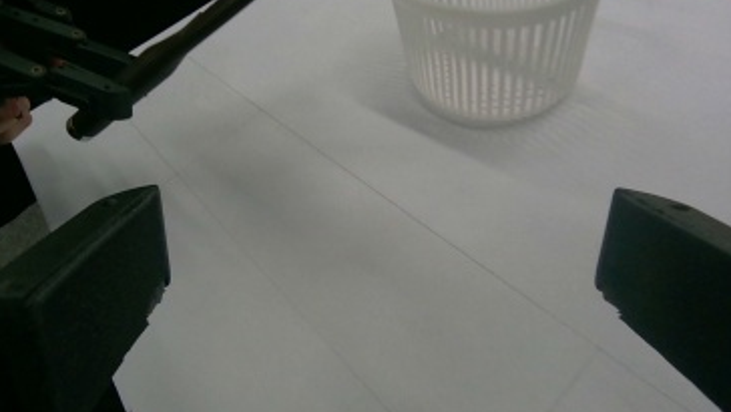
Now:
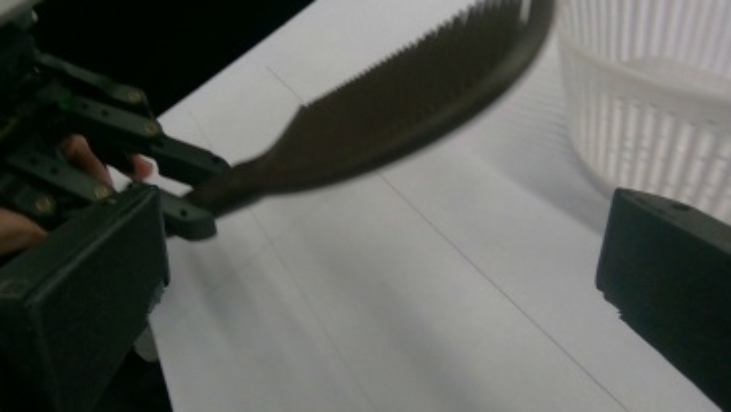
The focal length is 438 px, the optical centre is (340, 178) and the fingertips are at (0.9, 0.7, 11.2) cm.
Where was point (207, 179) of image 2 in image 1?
[123, 70]
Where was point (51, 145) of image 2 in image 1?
out of view
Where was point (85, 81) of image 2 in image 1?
out of view
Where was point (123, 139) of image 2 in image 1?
[50, 45]
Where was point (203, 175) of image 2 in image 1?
[119, 68]
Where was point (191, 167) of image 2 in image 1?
[109, 60]
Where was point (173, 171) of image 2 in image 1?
[97, 69]
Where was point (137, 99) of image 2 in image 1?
[63, 14]
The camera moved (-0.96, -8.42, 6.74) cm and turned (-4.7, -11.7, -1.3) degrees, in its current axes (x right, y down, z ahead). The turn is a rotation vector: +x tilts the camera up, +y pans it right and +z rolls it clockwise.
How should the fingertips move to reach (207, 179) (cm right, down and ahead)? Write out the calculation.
Match in image 1: (123, 70)
Lens distortion: small
With the camera's turn undone = (123, 70) rotated by (4.7, 11.7, 1.3) degrees = (225, 37)
Disparity in y = 37 - 179 = -142 px
Pixels from centre = 37 - 178 = -141 px
Depth = (focal length * move down - pixels from centre * move ahead) / disparity = (438 * (-8.42) - (-141) * 6.74) / (-142) = (-3687.96 - (-950.34)) / (-142) = -2737.62 / (-142) = 19.3 cm
Right of the camera = (x - centre x) * depth / focal length = (207 - 340) * 19.3 / 438 = -5.9 cm
Down from the camera = (y - centre y) * depth / focal length = (179 - 178) * 19.3 / 438 = 0.0 cm
Offset = (right, down, depth) - fingertips = (-5.9, 0.0, 19.3) - (0.9, 0.7, 11.2) = (-6.8, -0.7, 8.1) cm
Would the fingertips close on that exact spot? no
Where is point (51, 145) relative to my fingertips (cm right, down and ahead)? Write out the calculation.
Match in image 1: out of view, so can't triangulate
Depth by eye ≈ 20.3 cm
Right of the camera = (x - centre x) * depth / focal length = (51 - 340) * 20.3 / 438 = -13.4 cm
Down from the camera = (y - centre y) * depth / focal length = (145 - 178) * 20.3 / 438 = -1.5 cm
Offset = (right, down, depth) - fingertips = (-13.4, -1.5, 20.3) - (0.9, 0.7, 11.2) = (-14.3, -2.2, 9.1) cm
Would the fingertips close on that exact spot? no
